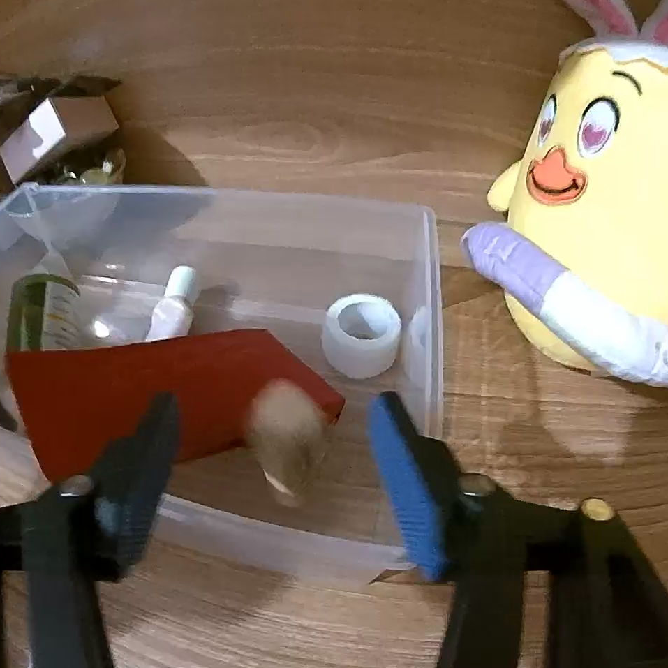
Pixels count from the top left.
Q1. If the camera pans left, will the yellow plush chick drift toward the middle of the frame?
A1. No

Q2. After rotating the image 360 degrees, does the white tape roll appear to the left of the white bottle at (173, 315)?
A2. No

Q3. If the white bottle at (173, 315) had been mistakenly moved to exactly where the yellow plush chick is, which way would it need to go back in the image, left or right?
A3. Left

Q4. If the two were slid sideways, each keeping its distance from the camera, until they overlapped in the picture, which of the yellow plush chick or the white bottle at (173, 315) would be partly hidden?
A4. The white bottle

